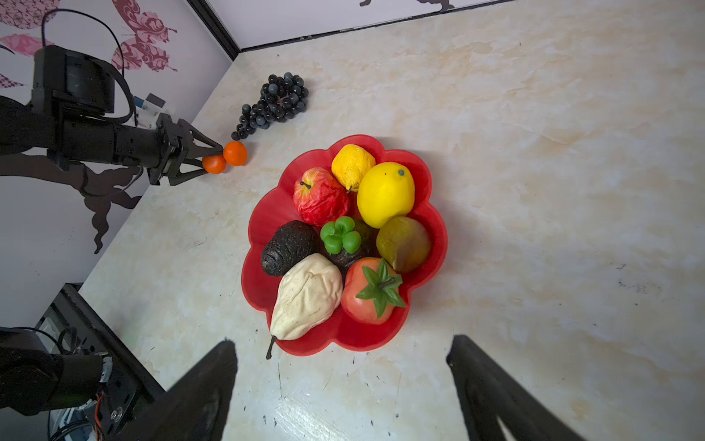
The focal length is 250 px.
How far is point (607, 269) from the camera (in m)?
0.222
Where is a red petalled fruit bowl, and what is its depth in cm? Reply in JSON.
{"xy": [361, 337], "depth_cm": 23.4}
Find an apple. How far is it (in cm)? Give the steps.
Position in the image: (321, 201)
Opposite edges: (296, 207), (341, 185)
Size in the image = √((341 − 296)² + (207 − 185)²) = 50 px
Physical size ≈ 6.3 cm
Depth = focal length × physical size ÷ size in the image = 250 × 6.3 ÷ 50 = 31.5 cm
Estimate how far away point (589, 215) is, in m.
0.244
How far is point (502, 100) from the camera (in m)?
0.336
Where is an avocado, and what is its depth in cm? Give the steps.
Position in the image: (295, 242)
Opposite edges: (261, 265), (314, 229)
Size in the image = √((314 − 261)² + (265 − 229)²) = 64 px
Physical size ≈ 7.3 cm
Depth = focal length × physical size ÷ size in the image = 250 × 7.3 ÷ 64 = 28.5 cm
